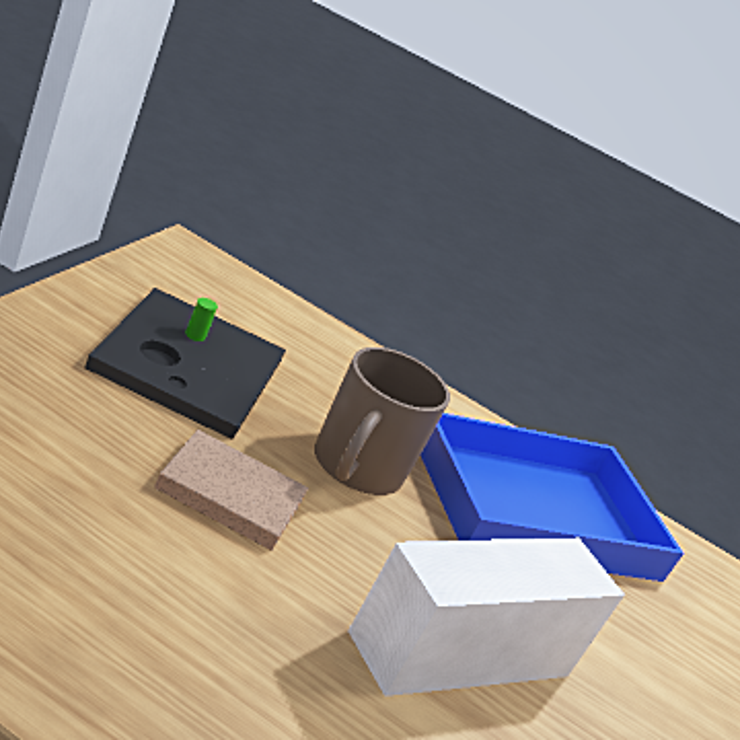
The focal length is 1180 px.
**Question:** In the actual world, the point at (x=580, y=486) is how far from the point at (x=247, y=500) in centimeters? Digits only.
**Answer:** 36.2

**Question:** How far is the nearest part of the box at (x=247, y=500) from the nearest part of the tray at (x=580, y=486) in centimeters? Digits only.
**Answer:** 13.0

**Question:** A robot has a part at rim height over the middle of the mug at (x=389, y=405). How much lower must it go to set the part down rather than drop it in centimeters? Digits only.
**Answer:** 7.9

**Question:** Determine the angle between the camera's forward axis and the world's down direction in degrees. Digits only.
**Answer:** 63

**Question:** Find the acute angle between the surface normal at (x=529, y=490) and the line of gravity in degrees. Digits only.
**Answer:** 0

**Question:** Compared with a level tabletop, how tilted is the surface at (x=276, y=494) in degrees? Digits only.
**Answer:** 0

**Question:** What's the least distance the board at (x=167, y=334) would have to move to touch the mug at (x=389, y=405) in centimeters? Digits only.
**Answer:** 5.8

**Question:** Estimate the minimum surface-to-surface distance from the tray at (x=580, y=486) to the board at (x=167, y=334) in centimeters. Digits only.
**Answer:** 13.3

